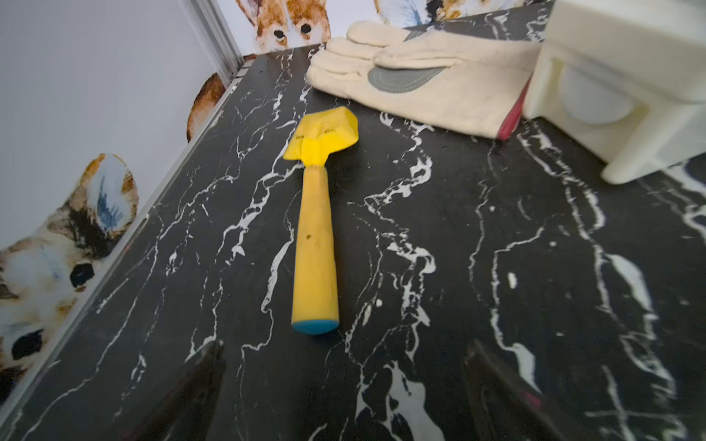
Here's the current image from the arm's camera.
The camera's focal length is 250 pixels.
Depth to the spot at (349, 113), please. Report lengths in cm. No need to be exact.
24 centimetres

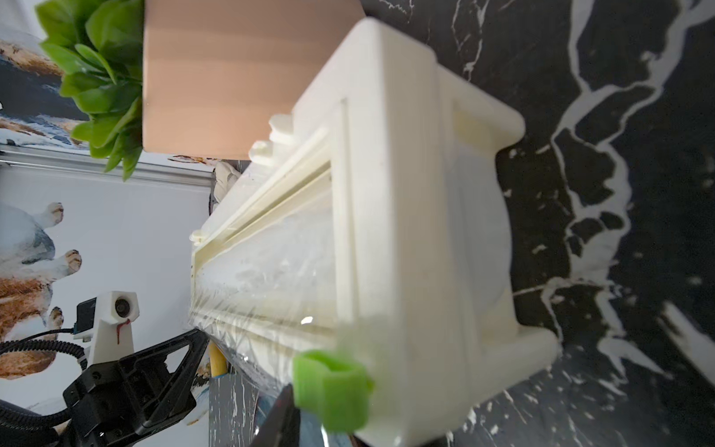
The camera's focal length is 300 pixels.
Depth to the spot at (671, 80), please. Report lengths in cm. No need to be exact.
8 centimetres

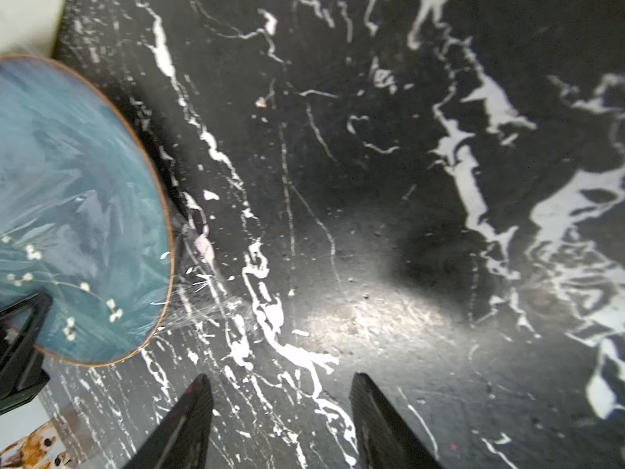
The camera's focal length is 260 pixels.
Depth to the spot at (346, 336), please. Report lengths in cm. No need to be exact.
14 centimetres

